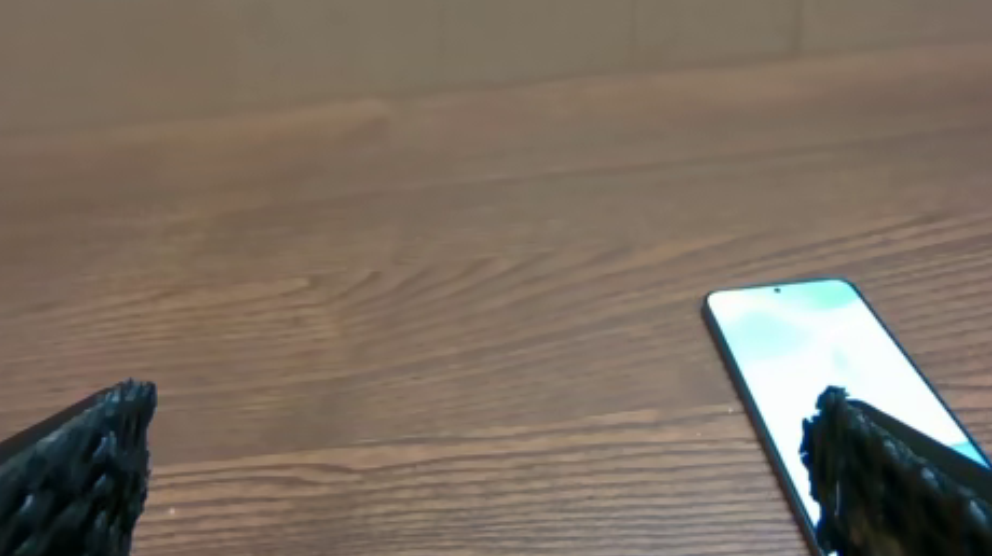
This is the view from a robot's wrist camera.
Depth to the phone, please. Give it in m.

0.326m

Tell me which way, left or right, the TCP should go for the phone.

right

